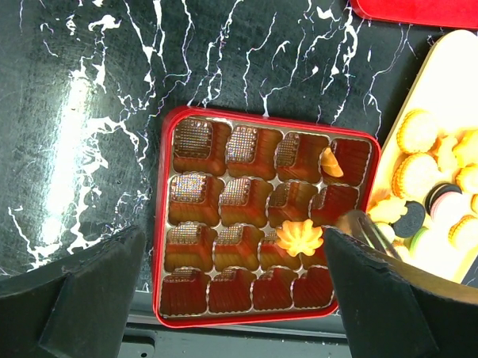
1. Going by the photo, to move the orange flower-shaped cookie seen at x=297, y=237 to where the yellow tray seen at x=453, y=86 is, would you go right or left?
right
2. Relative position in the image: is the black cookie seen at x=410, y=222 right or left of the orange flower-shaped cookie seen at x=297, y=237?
right
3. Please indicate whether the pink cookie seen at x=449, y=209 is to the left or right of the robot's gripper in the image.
right
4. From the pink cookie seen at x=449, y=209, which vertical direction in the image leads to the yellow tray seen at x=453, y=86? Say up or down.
up
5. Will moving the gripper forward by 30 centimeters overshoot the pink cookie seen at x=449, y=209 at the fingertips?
yes
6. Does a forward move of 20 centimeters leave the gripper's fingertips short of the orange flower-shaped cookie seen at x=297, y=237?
no
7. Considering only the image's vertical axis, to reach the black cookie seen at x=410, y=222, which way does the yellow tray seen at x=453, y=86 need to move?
down
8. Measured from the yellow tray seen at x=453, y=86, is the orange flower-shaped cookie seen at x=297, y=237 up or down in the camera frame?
down
